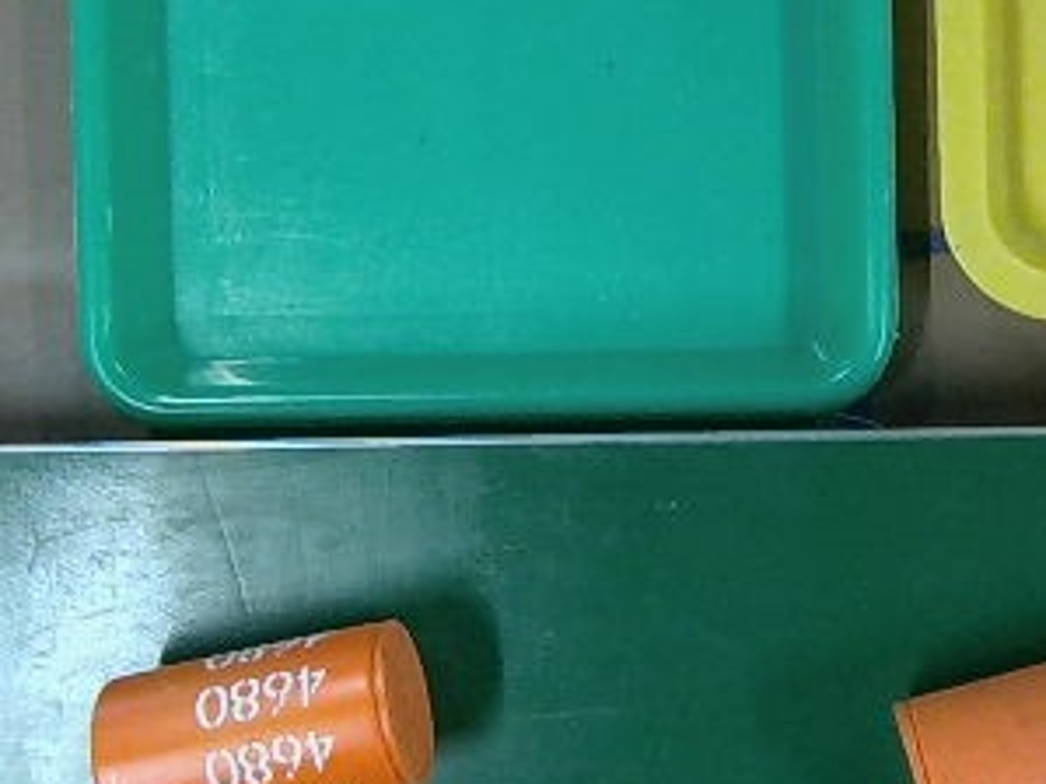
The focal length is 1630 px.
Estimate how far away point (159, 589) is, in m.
0.462
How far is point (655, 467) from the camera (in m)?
0.456
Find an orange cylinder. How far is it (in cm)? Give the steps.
Position in the image: (292, 726)
Opposite edges: (92, 767), (428, 700)
Size in pixels = √((428 − 92)² + (767 − 700)²) = 343 px
Actual size ≈ 9.1 cm
Distance = focal length × actual size ÷ size in pixels = 1630 × 9.1 ÷ 343 = 43.2 cm
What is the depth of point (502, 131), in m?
0.520
